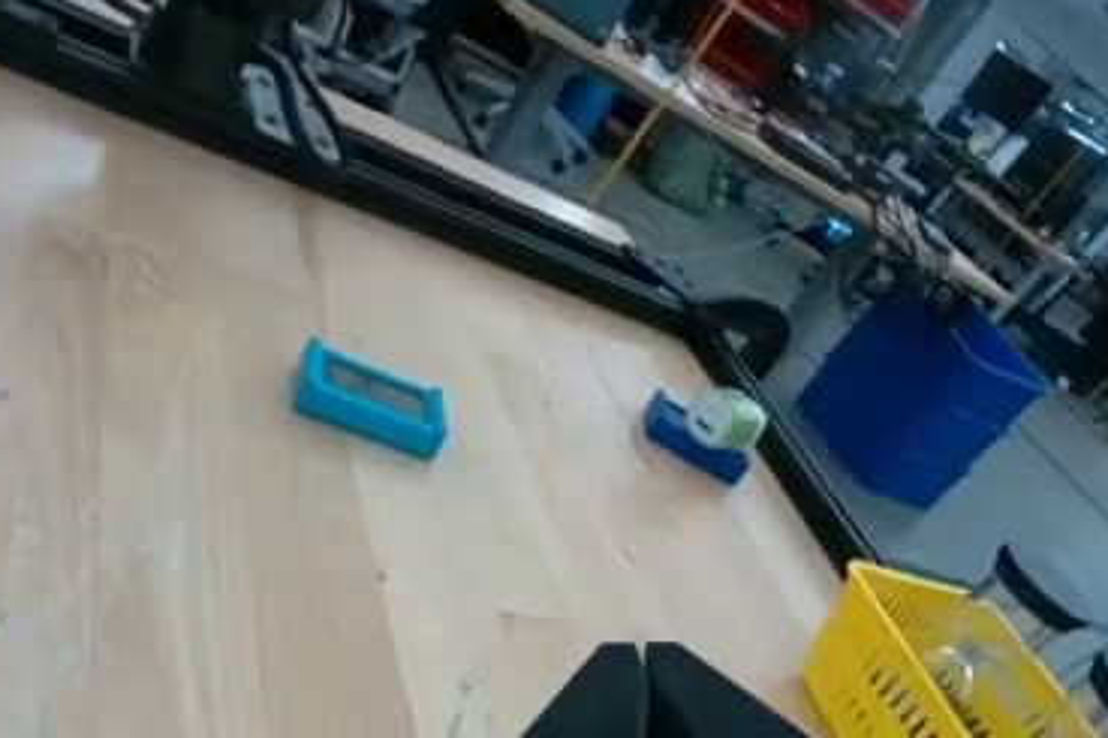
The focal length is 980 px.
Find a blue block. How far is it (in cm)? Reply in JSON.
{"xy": [347, 393], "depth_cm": 39.5}
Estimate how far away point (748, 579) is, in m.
0.493
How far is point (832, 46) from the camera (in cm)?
357.2
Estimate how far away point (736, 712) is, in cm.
8.5
